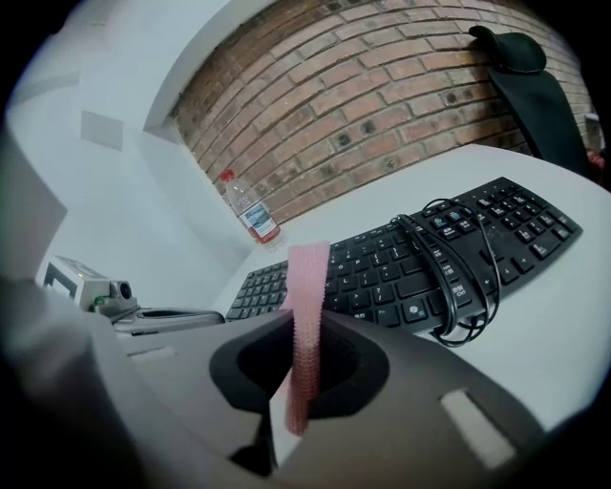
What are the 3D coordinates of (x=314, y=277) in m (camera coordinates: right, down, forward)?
(0.006, 0.025, 0.094)

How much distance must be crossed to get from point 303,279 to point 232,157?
0.556 m

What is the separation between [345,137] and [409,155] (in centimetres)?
19.5

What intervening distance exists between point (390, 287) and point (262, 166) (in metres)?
0.505

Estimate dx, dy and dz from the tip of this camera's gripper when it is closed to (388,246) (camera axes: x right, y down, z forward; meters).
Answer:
(0.090, -0.046, 0.029)

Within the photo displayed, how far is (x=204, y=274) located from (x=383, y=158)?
692mm

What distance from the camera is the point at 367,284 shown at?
0.118 meters

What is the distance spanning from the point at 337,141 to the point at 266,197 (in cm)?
30.6

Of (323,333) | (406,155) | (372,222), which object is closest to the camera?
(323,333)

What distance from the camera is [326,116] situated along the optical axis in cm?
33.2

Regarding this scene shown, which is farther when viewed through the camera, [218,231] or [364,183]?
[218,231]

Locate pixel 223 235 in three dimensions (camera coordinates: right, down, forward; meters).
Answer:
(-0.334, -0.020, 0.539)

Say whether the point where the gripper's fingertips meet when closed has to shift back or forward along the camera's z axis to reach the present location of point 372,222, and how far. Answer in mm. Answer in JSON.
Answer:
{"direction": "forward", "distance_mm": 131}

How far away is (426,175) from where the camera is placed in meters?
0.254

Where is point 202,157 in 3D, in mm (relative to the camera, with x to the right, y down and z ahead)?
(-425, -342, 470)

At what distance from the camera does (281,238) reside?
1.174ft

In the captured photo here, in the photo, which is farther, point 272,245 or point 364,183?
point 364,183

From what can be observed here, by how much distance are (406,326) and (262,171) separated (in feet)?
1.756

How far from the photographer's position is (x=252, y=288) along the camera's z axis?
0.717 ft

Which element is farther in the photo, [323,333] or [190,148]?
[190,148]

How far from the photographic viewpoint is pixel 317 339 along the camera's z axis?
0.081 meters

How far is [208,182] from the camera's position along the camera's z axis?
52.3cm

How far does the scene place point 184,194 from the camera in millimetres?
435

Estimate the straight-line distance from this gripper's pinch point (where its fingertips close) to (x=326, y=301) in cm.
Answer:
3.5

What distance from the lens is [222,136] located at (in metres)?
0.412

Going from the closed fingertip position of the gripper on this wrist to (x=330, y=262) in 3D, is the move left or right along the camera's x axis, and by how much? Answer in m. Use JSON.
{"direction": "right", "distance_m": 0.036}

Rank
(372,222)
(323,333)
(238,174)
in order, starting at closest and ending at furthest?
(323,333), (372,222), (238,174)
